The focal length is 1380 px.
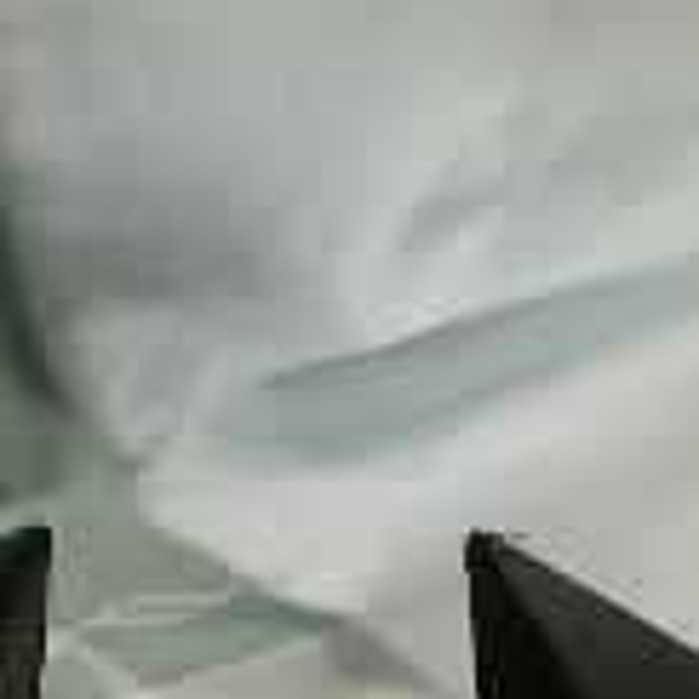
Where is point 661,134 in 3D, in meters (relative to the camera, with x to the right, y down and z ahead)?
(0.045, -0.031, 0.202)

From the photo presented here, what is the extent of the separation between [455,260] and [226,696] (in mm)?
90

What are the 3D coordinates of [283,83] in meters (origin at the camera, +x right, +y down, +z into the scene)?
(-0.008, -0.031, 0.158)

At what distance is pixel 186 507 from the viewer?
0.20 m

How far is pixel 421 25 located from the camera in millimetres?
164

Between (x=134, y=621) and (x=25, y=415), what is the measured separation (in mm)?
52

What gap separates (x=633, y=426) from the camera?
252 millimetres

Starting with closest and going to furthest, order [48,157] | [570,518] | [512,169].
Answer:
[48,157]
[512,169]
[570,518]

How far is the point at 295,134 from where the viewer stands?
0.16 m

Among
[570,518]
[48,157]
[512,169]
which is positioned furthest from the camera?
[570,518]

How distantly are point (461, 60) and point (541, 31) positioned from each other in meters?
0.01

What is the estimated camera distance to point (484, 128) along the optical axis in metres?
0.18

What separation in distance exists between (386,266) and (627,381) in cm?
7.0

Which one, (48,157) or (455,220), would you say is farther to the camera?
(455,220)

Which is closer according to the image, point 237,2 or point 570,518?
point 237,2

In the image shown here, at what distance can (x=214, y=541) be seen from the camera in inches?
8.11

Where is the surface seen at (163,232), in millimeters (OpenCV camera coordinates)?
(-22, -14, 162)

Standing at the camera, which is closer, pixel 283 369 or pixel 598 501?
pixel 283 369

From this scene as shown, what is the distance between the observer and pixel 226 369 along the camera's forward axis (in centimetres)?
18.4

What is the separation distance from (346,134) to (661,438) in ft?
0.39

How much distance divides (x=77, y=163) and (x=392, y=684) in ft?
0.49

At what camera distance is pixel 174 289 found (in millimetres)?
169

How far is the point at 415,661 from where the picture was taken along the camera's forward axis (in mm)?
265
